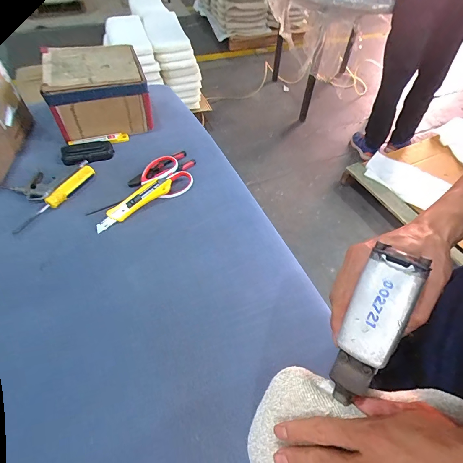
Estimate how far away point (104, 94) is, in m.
0.666
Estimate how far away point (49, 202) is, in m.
0.579
